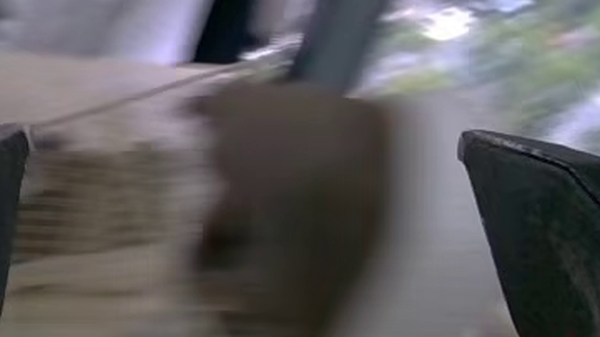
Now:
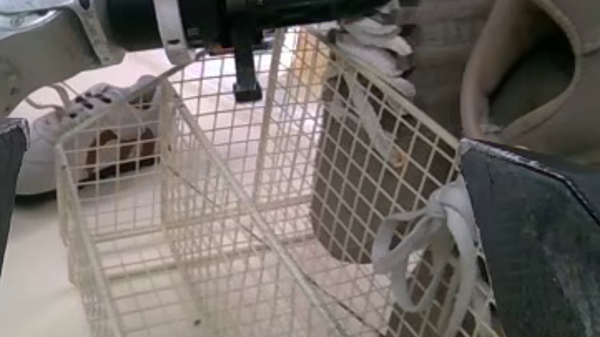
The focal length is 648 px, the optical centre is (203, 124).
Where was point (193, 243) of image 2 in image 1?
hidden
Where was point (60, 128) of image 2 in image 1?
out of view
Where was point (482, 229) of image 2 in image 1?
on the gripper
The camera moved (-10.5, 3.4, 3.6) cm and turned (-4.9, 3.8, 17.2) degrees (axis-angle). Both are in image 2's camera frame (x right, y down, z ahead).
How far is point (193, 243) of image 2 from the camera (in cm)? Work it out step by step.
Same point in image 1: hidden, so can't triangulate
Estimated depth ≈ 43.1 cm
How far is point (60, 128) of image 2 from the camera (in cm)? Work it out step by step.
Same point in image 1: out of view, so can't triangulate
Estimated depth ≈ 46.9 cm
